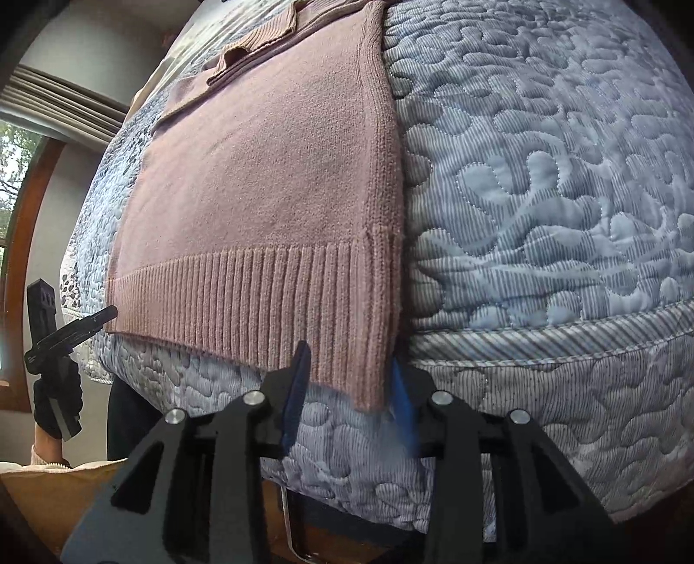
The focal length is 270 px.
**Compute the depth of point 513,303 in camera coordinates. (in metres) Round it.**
0.10 m.

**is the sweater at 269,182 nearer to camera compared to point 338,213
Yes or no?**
No.

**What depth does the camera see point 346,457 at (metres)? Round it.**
0.13 m.

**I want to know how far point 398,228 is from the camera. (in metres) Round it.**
0.12 m.

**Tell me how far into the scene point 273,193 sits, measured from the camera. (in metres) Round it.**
0.17 m.

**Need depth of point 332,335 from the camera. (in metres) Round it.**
0.13 m.

